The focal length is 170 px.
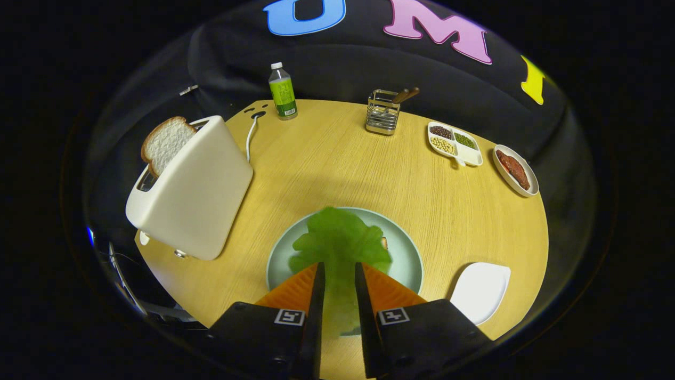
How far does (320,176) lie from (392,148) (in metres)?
0.179

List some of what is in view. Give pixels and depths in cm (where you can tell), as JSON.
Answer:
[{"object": "green-labelled bottle", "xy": [282, 91], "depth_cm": 39.0}, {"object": "round wooden table", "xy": [326, 158], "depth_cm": 36.7}, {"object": "pale green plate", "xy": [409, 259], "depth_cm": 20.6}, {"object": "bread", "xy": [384, 243]}, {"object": "white toaster", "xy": [196, 190], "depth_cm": 17.5}, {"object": "wire utensil holder", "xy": [383, 112]}]

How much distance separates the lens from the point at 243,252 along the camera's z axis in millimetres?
246

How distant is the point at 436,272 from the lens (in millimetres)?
205

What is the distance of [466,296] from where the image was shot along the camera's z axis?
6.32 inches

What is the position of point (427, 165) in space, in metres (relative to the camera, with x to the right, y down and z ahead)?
(0.192, -0.062, 0.337)

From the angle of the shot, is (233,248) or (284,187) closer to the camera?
(233,248)

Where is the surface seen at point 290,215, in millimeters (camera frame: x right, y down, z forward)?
(-81, 49, 286)

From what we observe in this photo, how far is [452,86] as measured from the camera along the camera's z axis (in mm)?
363

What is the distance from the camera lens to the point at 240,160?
0.883ft

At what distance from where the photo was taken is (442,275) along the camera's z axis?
0.200 meters

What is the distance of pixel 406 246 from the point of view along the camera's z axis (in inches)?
8.48

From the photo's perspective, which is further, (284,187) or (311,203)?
(284,187)

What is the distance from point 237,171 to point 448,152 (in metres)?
0.443

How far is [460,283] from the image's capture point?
0.585 feet

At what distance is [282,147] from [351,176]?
19.9cm

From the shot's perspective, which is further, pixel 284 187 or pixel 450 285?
pixel 284 187

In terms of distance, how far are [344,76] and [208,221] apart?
23.76 inches
